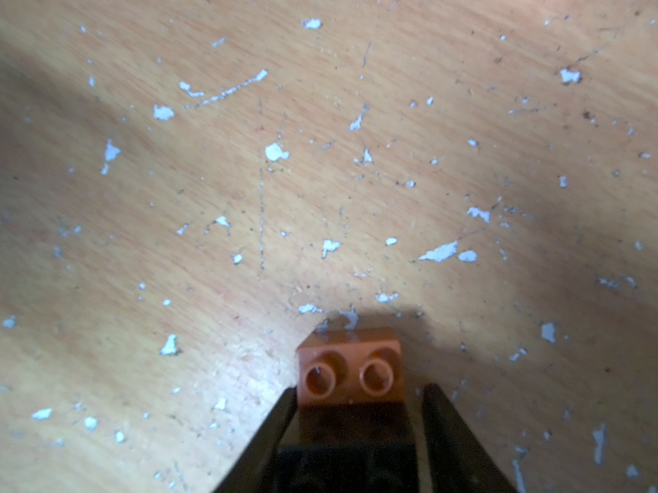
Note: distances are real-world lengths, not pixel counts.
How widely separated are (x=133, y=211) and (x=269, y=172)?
0.185 feet

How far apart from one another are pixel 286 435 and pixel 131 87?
0.452ft

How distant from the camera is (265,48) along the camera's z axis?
0.116m

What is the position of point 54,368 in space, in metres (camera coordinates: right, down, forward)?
(-0.104, 0.043, 0.115)

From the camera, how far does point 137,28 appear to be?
12.4cm

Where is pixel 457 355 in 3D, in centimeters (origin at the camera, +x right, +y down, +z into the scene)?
(4.6, 3.6, 9.6)

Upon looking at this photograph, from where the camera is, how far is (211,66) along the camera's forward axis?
0.118 metres

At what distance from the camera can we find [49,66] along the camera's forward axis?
0.420 ft

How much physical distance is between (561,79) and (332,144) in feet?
0.302

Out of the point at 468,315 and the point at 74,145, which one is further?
the point at 74,145

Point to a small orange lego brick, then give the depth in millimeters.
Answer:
(351, 370), 81 millimeters

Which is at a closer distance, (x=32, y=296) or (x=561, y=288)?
(x=561, y=288)

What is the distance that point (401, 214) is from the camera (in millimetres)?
103

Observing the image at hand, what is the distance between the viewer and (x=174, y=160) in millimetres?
117

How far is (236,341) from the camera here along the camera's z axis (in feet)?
0.350

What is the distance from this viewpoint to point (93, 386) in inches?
4.43

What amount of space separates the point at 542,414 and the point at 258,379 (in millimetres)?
101

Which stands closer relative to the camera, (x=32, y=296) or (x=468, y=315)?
(x=468, y=315)
